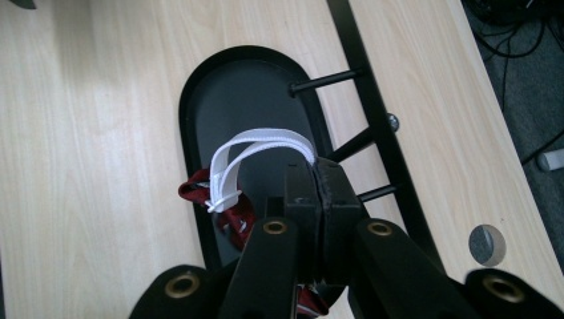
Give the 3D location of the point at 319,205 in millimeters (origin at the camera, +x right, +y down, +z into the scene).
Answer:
(10, 13, 79)

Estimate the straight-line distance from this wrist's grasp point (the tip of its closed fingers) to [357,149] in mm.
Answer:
112

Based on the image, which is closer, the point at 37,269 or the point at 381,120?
the point at 381,120

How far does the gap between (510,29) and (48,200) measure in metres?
1.68

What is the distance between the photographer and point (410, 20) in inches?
15.39

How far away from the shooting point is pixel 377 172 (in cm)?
34.7

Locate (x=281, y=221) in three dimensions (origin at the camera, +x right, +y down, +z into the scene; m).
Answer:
(0.000, 0.016, 0.074)

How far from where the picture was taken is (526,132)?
1181 millimetres

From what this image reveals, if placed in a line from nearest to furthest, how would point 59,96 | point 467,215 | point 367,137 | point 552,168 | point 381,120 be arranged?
point 381,120, point 367,137, point 59,96, point 467,215, point 552,168

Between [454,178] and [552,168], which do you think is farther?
[552,168]

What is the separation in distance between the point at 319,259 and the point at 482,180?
1.216 ft

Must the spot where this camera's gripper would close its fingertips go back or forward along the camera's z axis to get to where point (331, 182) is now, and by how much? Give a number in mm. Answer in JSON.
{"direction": "back", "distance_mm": 25}

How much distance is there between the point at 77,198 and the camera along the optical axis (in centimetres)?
30.3

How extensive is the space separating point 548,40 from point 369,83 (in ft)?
5.43

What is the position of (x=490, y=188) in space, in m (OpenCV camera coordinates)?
(0.263, 0.036, 0.361)

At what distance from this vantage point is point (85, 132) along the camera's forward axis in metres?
0.32

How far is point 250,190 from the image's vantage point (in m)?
0.32

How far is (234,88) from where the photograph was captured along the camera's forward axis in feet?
1.12

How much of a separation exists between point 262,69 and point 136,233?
0.23 m

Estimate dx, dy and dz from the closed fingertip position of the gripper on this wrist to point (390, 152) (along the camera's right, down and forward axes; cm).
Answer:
(4.9, -1.0, 4.2)

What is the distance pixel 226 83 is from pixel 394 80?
0.21 metres

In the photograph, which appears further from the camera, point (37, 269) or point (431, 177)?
point (431, 177)

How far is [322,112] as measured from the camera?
317 mm

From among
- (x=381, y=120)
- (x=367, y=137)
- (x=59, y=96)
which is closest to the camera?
(x=381, y=120)

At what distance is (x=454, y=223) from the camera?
0.35 meters

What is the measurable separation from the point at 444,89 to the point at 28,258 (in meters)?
0.51

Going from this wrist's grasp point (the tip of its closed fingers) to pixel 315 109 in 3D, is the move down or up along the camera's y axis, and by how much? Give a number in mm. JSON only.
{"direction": "up", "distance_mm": 64}
